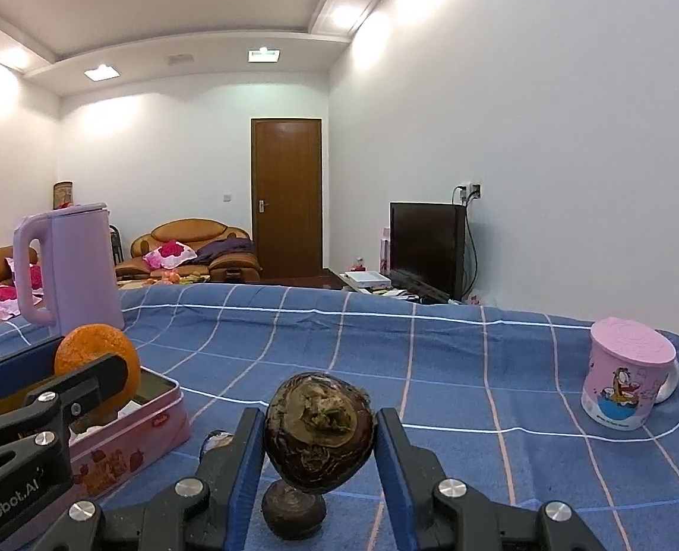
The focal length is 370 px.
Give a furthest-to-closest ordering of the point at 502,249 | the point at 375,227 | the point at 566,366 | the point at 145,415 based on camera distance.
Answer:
the point at 375,227
the point at 502,249
the point at 566,366
the point at 145,415

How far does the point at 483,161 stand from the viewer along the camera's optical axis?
1566 millimetres

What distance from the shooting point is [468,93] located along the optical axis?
159.3 cm

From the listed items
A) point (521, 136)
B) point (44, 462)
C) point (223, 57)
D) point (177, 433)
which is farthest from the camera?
point (223, 57)

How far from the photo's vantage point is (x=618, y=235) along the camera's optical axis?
2.891 ft

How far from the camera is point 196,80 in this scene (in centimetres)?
386.6

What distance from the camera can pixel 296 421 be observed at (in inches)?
4.14

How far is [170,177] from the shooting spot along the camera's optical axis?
3.962 m

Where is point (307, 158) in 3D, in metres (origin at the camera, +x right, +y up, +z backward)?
(-0.384, 1.483, -4.420)

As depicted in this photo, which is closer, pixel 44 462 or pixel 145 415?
pixel 44 462

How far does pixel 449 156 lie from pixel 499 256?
658mm

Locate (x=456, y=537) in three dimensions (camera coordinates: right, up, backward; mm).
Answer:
(25, -51, -56)

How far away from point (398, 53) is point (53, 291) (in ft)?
8.605

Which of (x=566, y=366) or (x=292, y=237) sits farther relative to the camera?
(x=292, y=237)

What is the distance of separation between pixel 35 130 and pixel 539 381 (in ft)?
16.075

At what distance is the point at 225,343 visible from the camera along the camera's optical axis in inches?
17.99

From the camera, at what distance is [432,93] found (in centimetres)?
193.5

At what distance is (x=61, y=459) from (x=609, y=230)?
1.276 m

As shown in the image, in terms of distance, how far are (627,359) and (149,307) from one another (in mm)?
651

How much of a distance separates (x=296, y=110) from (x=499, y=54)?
3399 mm

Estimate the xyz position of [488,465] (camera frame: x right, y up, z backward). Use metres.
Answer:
(0.113, -0.136, -0.227)

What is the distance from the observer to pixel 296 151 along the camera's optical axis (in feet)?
14.336

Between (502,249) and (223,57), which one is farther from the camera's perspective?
(223,57)
